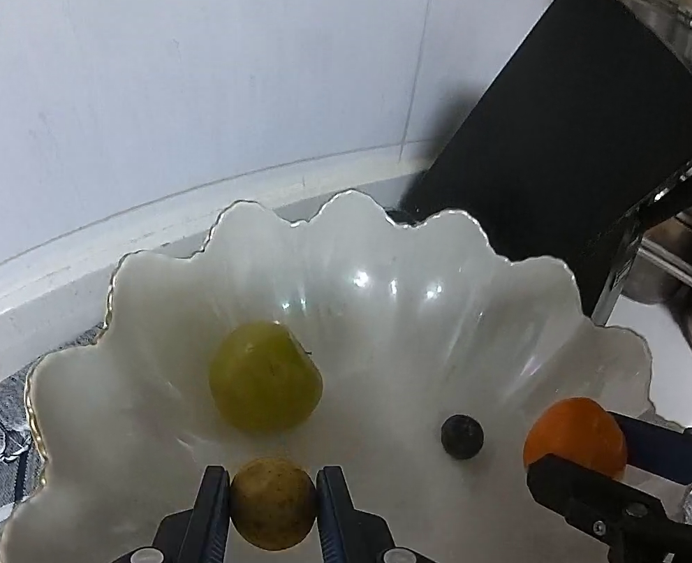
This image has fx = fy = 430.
The z-distance from the camera to pixel (107, 217) is 20.5 centimetres.
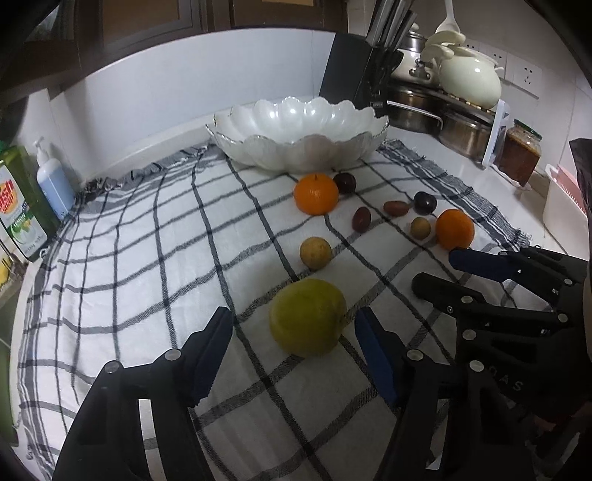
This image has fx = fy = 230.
The z-distance from the camera to pixel (438, 123) is 40.8 centimetres.
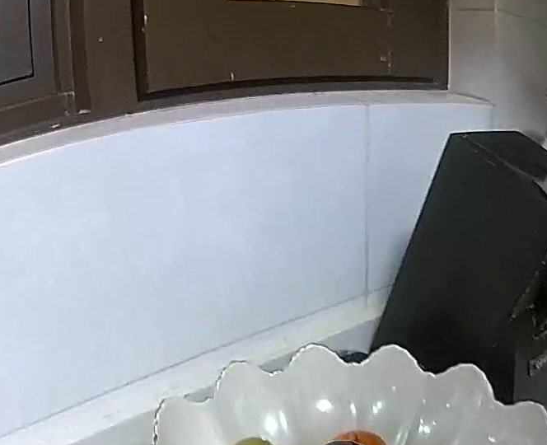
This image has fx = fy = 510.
The z-distance from the camera to pixel (134, 166) is 33.9 centimetres.
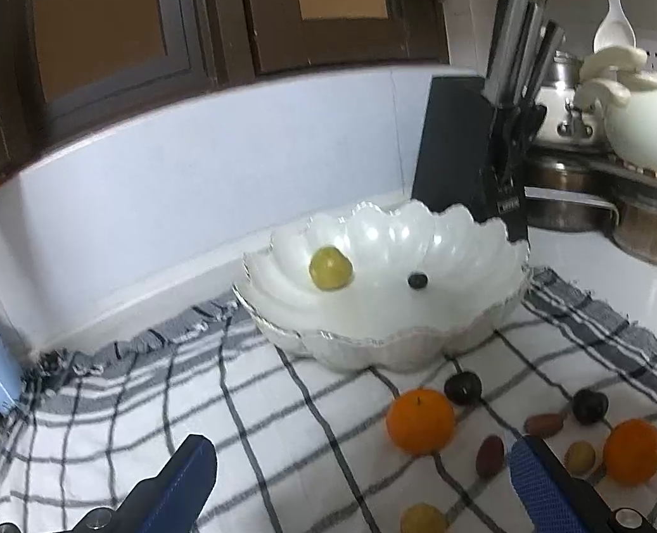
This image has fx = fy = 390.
The z-distance from the camera to pixel (161, 315) is 45.5 centimetres.
